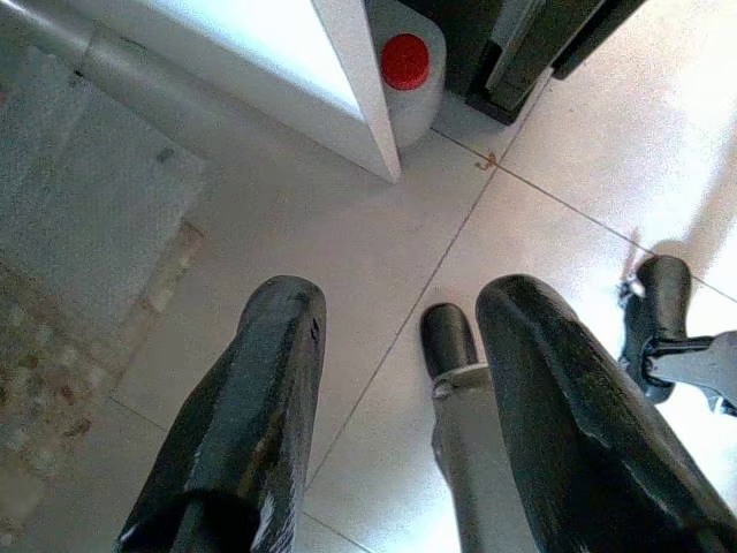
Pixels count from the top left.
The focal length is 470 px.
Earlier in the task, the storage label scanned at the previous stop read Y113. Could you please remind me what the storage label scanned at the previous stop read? The storage label read Y113.
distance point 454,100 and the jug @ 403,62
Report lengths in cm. 26.2 cm.
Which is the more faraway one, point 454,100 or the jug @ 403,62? Point 454,100.
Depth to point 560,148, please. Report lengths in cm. 62.7 cm.
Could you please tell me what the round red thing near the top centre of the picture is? A red container cap
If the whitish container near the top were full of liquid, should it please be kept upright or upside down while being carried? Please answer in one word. Upright
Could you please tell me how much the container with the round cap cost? I'm sorry, but the photo doesn't show what the container cost.
